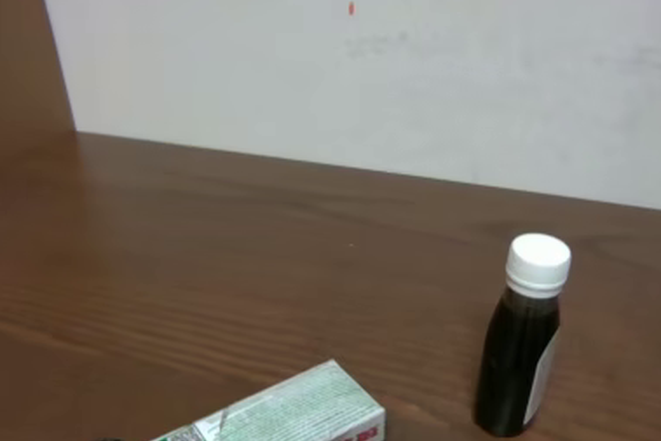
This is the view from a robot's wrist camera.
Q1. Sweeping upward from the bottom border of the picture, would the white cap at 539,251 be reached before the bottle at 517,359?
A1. No

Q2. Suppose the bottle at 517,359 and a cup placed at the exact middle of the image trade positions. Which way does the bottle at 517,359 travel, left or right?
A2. Left

